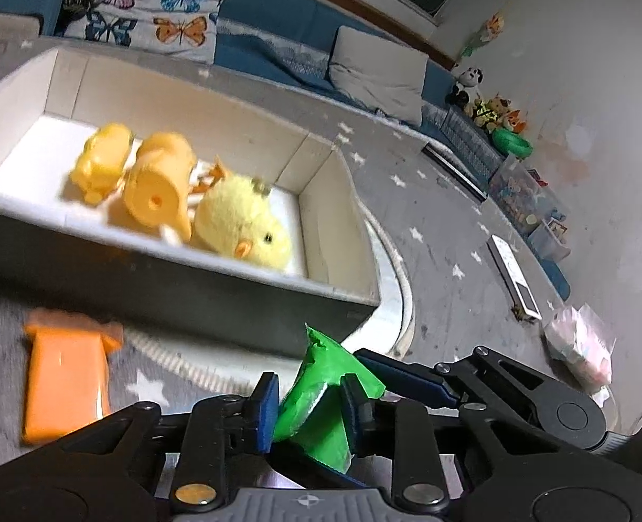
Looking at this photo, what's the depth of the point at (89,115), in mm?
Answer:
283
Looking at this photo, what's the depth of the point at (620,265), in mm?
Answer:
1636
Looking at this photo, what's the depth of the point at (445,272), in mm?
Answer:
446
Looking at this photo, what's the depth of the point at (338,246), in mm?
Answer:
297
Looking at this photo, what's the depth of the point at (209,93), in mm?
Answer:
297
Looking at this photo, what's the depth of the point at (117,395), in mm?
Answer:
177
